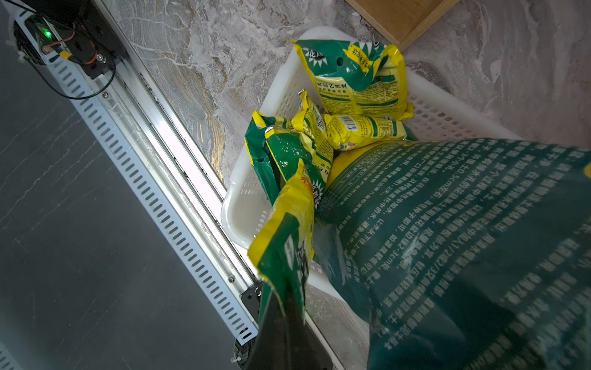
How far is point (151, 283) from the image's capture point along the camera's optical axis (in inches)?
14.29

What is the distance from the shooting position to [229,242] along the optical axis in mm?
364

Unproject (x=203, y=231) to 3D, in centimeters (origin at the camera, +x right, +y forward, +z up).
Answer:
(-14.2, 36.0, -7.9)

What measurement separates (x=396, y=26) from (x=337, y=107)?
186mm

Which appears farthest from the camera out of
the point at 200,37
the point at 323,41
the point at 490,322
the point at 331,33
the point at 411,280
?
the point at 200,37

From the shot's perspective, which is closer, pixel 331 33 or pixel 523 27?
pixel 331 33

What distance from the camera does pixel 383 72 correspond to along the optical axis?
0.717ft

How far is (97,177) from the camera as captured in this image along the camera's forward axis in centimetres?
34.7

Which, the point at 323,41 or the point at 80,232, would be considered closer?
the point at 323,41

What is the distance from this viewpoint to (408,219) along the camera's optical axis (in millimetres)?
152

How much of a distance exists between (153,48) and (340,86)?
31.1 centimetres

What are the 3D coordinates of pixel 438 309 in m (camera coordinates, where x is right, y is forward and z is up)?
(0.085, 0.114, -0.065)

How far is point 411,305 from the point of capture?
0.406 ft

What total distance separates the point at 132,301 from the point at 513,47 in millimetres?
781

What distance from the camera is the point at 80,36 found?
310 millimetres

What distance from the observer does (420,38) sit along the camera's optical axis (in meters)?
0.349

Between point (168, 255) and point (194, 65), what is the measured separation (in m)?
0.303
